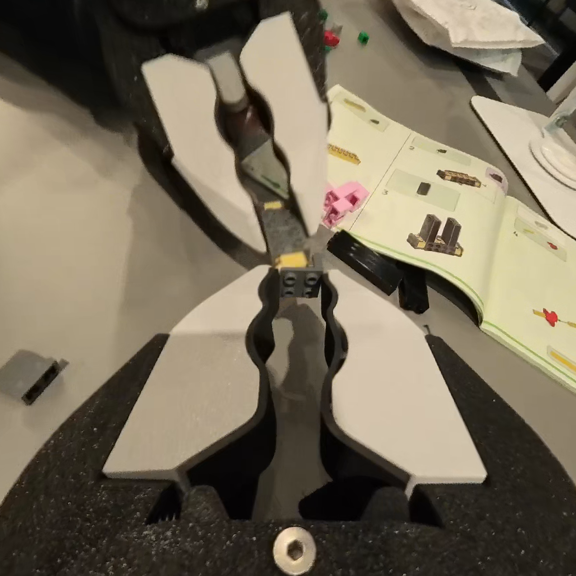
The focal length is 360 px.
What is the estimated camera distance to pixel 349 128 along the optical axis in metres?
0.312

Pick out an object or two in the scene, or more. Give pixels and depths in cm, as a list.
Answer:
- small dark brick (300, 282): 13.8 cm

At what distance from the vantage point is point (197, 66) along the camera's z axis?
15.9 centimetres

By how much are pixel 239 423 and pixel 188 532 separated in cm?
2.2

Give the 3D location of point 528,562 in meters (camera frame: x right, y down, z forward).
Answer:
(0.035, 0.039, 0.050)

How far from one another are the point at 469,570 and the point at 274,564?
26mm

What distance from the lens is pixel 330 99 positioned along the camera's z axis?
329 millimetres

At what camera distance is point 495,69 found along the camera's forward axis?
503mm

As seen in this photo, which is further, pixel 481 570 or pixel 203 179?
pixel 203 179

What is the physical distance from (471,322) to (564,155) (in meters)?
0.325

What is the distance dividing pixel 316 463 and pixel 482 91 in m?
0.521

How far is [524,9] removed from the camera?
4.248 m

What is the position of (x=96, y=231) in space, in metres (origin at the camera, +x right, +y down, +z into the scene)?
(-0.093, -0.028, 0.182)

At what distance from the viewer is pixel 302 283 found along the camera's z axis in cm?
13.9

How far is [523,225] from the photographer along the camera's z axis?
1.043 ft

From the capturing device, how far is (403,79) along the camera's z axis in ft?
1.345
